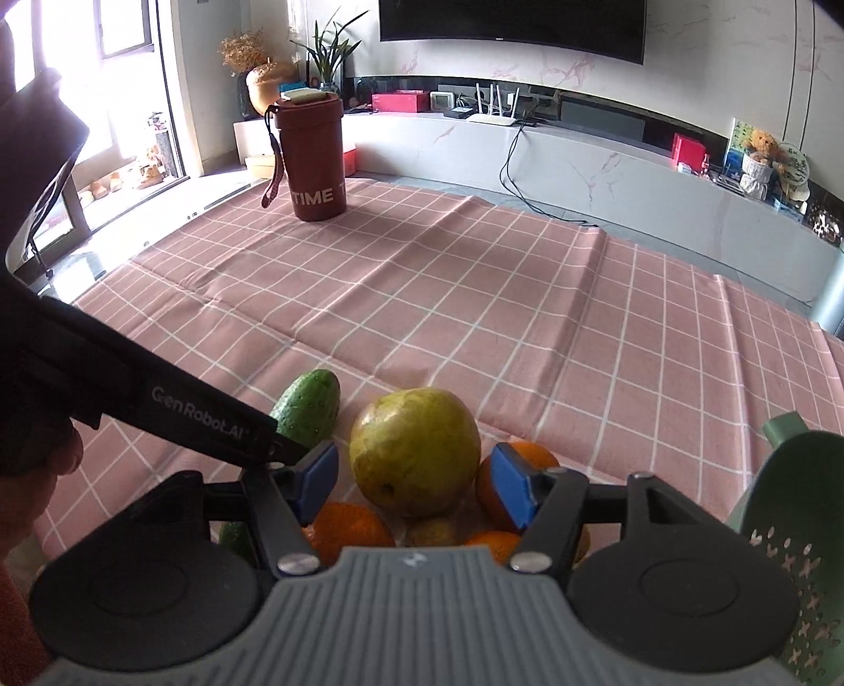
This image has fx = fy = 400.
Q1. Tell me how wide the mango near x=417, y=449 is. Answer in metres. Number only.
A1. 0.062

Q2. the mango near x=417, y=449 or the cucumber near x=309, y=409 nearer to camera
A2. mango

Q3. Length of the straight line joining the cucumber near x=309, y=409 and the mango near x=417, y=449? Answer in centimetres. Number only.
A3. 7.6

